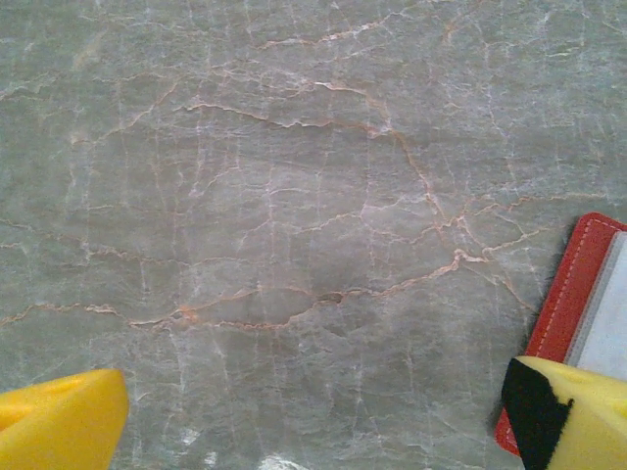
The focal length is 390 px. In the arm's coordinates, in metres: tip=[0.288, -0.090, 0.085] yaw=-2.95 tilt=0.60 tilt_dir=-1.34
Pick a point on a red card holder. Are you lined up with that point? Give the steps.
Red card holder: at (595, 229)
Spot straight below the gripper: (320, 341)
Error right in the picture ≈ 0.117 m
Error up in the picture ≈ 0.046 m
Picture right, in the arm's axes = (cos(yaw), sin(yaw)) = (cos(-2.95), sin(-2.95)) = (-0.982, -0.190)
Picture up, in the arm's axes = (-sin(yaw), cos(yaw)) = (0.190, -0.982)
Move = error right · picture right + error up · picture up = 0.117 · (-0.982, -0.190) + 0.046 · (0.190, -0.982) = (-0.106, -0.067) m
Goal = tip + move = (0.288, -0.090) + (-0.106, -0.067) = (0.182, -0.157) m
Length of the move = √((-0.106)² + (-0.067)²) = 0.125 m
Lined up (within 0.02 m)? 0.125 ≥ 0.02, so no
